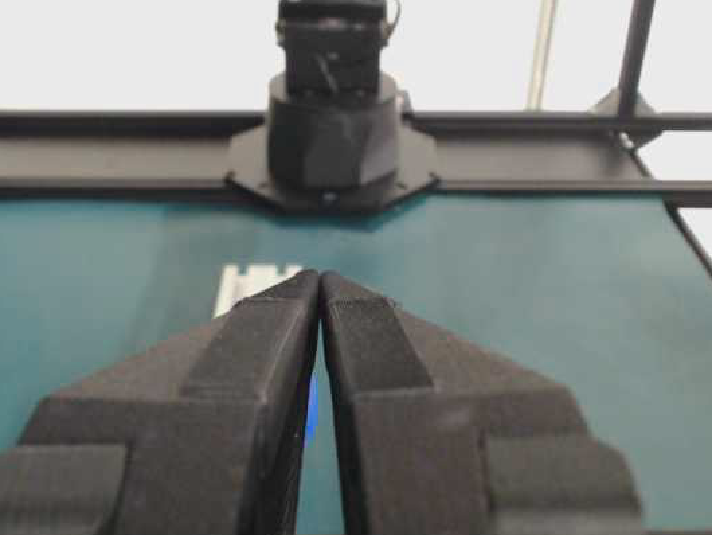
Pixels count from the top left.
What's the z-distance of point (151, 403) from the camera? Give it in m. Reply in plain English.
The z-distance from the camera to point (151, 403) is 0.096 m.
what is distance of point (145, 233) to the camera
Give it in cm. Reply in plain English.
Looking through the camera, point (145, 233) is about 76.4 cm away.
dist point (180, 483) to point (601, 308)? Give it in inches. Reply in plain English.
Measured point to point, point (180, 483) and point (601, 308) are 24.5 in apart.
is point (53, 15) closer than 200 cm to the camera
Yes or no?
Yes.
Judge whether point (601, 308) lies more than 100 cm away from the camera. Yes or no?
No.
